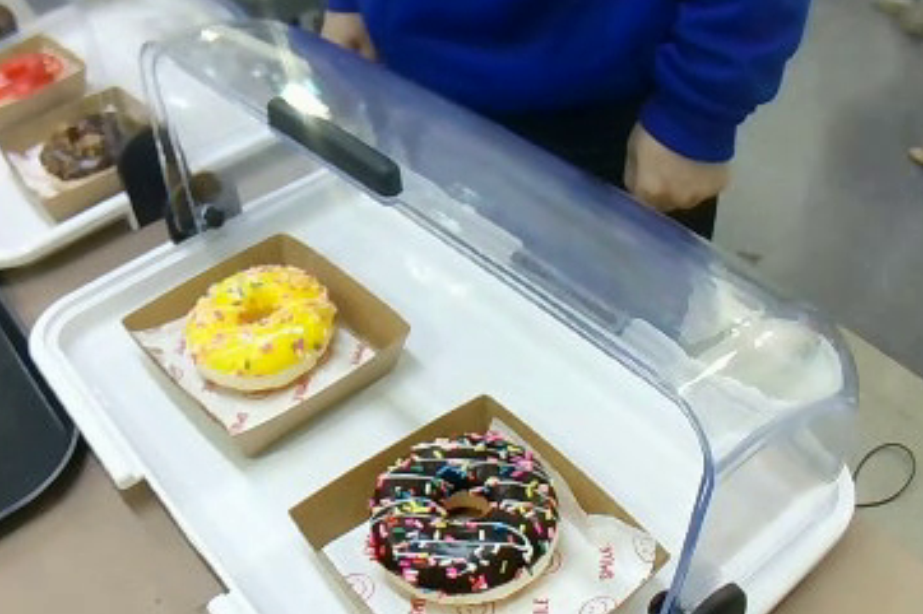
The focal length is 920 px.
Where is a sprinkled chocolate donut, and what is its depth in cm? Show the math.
Location: (462, 510)
Endpoints: (373, 514), (557, 514)
Size in the image = 557 - 373 = 184 px
True size ≈ 8.9 cm
Depth = focal length * true size / size in the image = 920 * 8.9 / 184 = 44.5 cm
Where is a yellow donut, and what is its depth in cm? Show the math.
Location: (258, 329)
Endpoints: (194, 362), (326, 295)
Size in the image = sqrt((326 - 194)^2 + (362 - 295)^2) = 148 px
True size ≈ 9.0 cm
Depth = focal length * true size / size in the image = 920 * 9.0 / 148 = 55.9 cm
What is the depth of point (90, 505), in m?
0.52
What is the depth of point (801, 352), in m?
0.33
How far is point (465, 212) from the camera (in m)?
0.36
